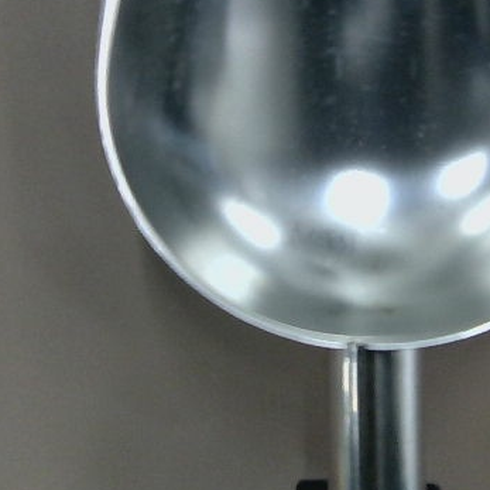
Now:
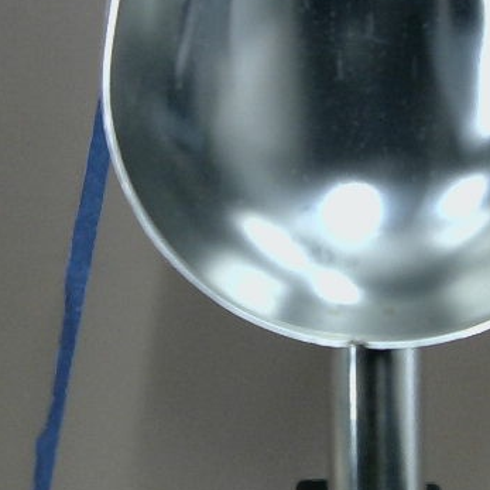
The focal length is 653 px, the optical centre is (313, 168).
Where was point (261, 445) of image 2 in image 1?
[85, 366]
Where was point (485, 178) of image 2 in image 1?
moved
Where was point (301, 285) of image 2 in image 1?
moved
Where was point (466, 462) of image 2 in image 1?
hidden
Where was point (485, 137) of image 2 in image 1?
moved
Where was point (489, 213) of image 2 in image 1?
moved
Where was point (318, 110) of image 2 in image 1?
moved
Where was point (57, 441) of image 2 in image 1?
out of view
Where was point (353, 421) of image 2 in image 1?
moved
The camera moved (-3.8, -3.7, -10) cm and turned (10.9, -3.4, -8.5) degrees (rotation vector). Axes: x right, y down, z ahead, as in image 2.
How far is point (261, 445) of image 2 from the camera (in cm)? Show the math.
In image 1: (85, 366)
Lens distortion: small
Corrected for the turn = (85, 366) rotated by (-10.9, 3.4, 8.5) degrees = (75, 469)
Shift in x = 75 - 261 = -186 px
Pixels from centre = 75 - 313 = -238 px
Depth = (focal length * move right - pixels from centre * move ahead) / shift = (653 * (-3.8) - (-238) * (-10)) / (-186) = (-2481.4 - 2380) / (-186) = -4861.4 / (-186) = 26.1 cm
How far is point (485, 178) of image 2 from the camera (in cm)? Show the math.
In image 1: it moved, so can't triangulate
Estimated depth ~ 11.2 cm
